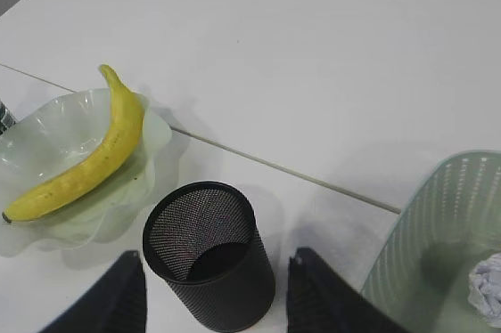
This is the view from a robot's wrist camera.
fingertip-to-banana distance:
37.8 cm
